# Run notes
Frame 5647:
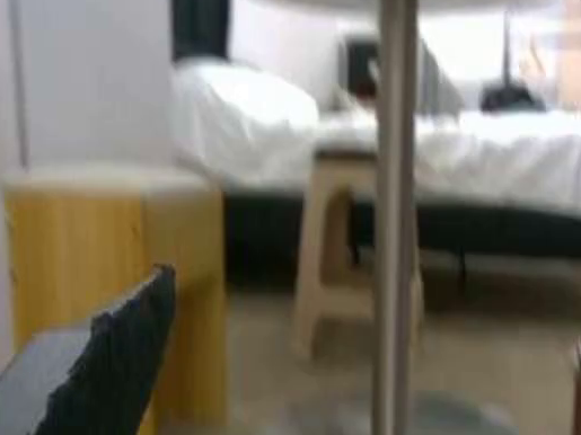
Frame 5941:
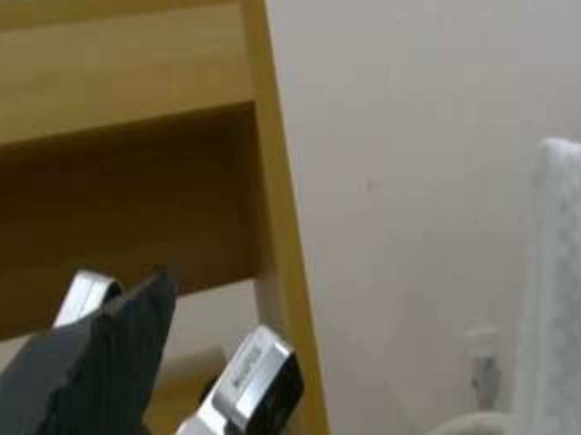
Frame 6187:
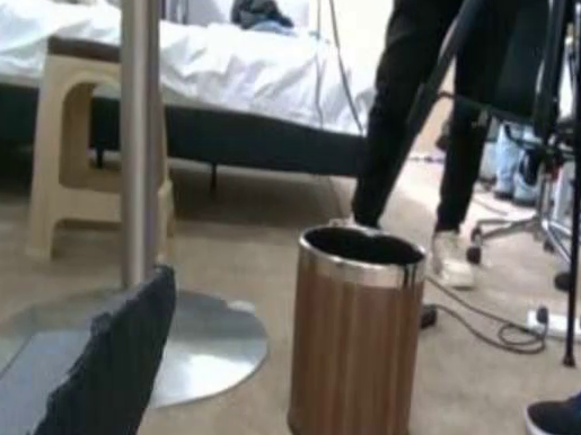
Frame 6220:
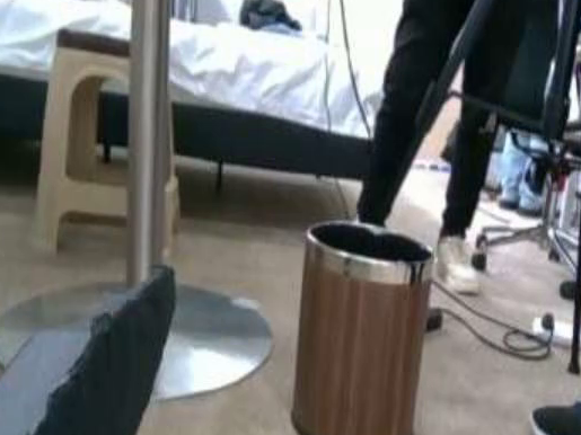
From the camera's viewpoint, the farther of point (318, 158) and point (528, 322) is point (318, 158).
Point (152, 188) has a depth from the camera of 125 cm.
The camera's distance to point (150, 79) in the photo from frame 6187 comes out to 122 cm.
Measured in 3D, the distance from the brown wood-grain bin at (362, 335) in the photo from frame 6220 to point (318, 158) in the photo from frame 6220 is 156 cm.
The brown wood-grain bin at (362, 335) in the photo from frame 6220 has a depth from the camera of 89 cm.
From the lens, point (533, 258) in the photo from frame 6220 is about 235 cm away.
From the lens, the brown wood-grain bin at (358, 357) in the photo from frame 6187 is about 90 cm away.
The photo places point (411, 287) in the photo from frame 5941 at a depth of 134 cm.
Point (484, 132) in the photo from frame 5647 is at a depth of 207 cm.
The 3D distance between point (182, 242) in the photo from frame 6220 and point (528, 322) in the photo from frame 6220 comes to 115 cm.
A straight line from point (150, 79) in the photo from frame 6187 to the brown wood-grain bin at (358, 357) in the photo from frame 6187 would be 65 cm long.
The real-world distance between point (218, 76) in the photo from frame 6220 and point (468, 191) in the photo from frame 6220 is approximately 107 cm.
